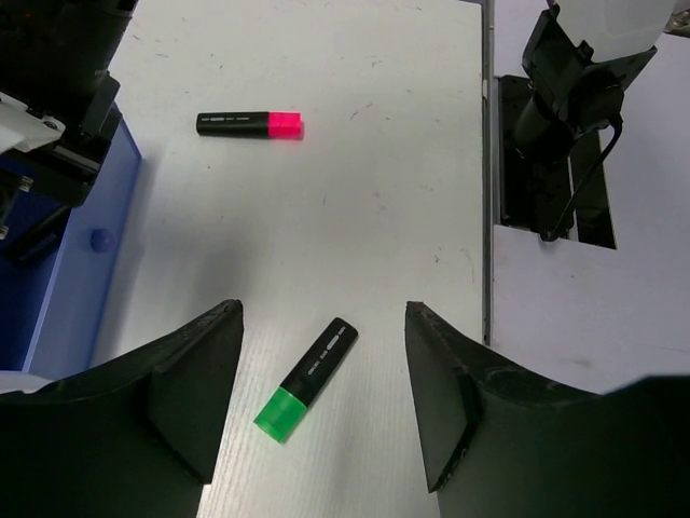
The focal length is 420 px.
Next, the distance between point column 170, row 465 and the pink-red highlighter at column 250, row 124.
384 mm.

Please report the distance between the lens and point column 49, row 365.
273 mm.

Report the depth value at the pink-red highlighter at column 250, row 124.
423 mm.

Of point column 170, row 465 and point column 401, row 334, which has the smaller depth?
Point column 170, row 465.

